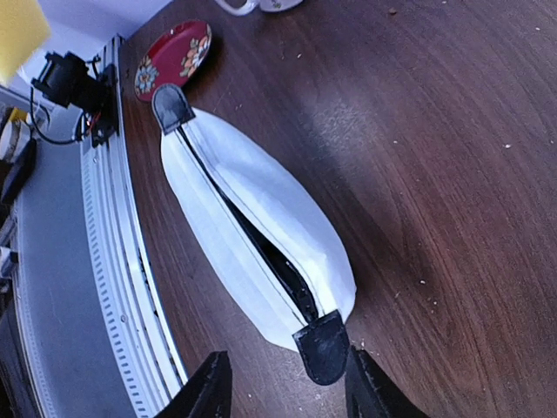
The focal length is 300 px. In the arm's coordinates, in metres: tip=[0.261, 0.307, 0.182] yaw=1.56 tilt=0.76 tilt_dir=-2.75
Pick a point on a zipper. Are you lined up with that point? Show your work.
Zipper: at (283, 269)
Going straight down, the gripper lands at: (324, 338)
Offset right in the image ~ -0.029 m
Offset up in the image ~ 0.039 m
Image right, in the arm's axes = (cos(yaw), sin(yaw)) = (cos(1.56), sin(1.56)) = (0.011, 1.000)
Image up, in the arm's axes = (-sin(yaw), cos(yaw)) = (-1.000, 0.011)
Move = offset right * image right + offset up * image up = -0.029 * (0.011, 1.000) + 0.039 * (-1.000, 0.011) = (-0.039, -0.029) m
Target = tip + move = (0.261, 0.307) + (-0.039, -0.029) = (0.222, 0.278) m
Distance to move = sqrt((-0.039)**2 + (-0.029)**2) = 0.049 m
Lined up (within 0.02 m)? 0.049 >= 0.02, so no
